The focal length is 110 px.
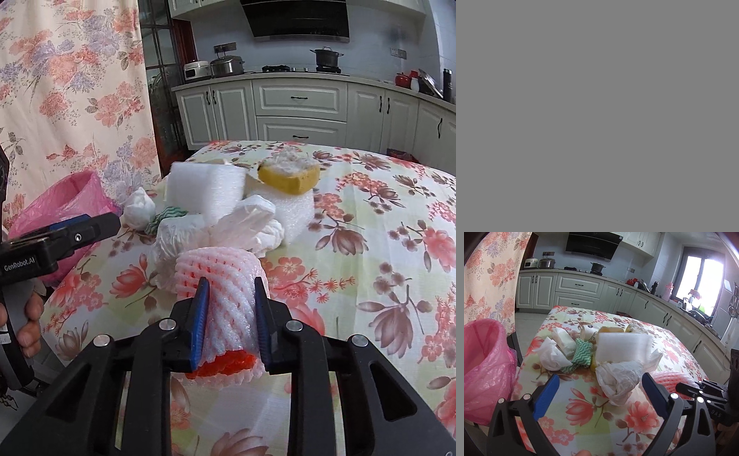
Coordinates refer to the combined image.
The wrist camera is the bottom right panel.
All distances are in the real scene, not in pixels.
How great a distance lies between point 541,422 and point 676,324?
3.911 ft

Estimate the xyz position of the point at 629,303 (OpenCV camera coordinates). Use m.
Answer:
(0.514, -0.748, 1.752)

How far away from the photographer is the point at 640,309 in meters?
1.516

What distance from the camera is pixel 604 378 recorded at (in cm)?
16.9

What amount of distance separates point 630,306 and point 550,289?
4.585ft

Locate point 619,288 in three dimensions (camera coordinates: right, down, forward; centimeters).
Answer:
(31.0, -93.2, 156.2)

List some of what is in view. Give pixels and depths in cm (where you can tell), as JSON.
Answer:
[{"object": "white foam block", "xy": [623, 346], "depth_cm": 17.6}, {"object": "floral table", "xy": [594, 413], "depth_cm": 15.8}, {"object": "crumpled white plastic bag", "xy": [619, 381], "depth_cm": 15.4}, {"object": "pink liner", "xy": [484, 363]}, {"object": "green wavy cloth", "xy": [582, 355], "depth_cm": 21.5}]

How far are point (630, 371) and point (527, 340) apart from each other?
4.202 feet

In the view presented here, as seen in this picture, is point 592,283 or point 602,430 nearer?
point 602,430

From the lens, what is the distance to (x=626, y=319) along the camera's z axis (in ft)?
1.843

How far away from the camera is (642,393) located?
0.214 meters

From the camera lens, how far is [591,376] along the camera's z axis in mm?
218

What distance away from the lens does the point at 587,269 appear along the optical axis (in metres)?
1.684

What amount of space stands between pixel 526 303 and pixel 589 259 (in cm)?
144.2

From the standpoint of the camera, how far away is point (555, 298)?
149.0 centimetres

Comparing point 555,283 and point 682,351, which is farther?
point 555,283

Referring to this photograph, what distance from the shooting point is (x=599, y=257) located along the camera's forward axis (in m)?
1.559

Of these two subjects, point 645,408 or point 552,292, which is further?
point 552,292
